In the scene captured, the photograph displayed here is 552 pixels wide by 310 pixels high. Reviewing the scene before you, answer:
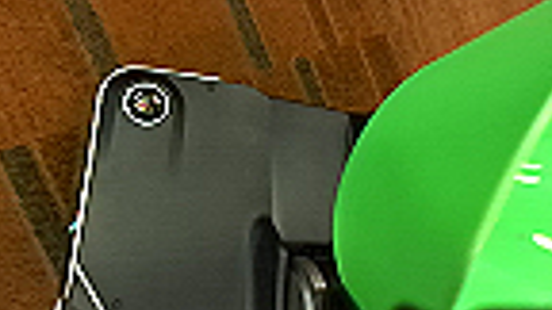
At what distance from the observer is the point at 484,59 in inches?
4.27

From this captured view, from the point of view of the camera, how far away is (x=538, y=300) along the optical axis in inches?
5.96

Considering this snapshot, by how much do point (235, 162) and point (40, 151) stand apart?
0.394 meters

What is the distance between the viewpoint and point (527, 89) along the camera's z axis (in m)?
0.088

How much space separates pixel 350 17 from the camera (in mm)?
988

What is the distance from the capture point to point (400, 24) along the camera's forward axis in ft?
3.502

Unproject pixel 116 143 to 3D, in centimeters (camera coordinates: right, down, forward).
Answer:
(-19.3, -1.4, 43.3)

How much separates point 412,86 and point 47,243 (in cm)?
69.6

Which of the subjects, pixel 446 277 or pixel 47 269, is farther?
pixel 47 269

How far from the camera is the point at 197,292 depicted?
43.6 cm

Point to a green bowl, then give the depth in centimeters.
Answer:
[484,181], 8.7 centimeters

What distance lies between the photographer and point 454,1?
1205mm

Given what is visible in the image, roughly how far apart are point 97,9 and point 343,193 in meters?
0.757

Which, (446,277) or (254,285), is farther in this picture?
(254,285)

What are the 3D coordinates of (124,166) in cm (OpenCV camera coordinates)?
(-18.4, 1.4, 43.3)

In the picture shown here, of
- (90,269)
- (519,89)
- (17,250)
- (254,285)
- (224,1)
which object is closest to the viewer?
(519,89)

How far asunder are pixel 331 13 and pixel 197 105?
63.8 centimetres

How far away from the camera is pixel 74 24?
2.282ft
